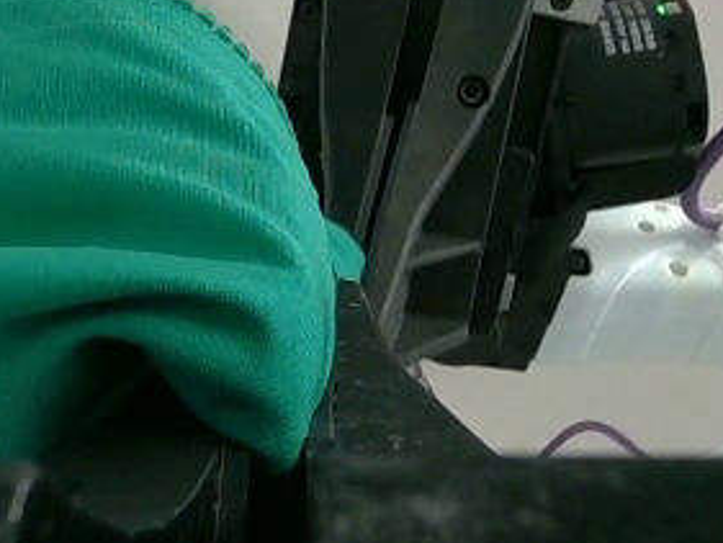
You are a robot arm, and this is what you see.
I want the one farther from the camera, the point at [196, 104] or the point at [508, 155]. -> The point at [508, 155] is the farther one.
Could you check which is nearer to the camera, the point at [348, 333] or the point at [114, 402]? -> Should be the point at [114, 402].
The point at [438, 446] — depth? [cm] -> I'd say 8.6 cm.
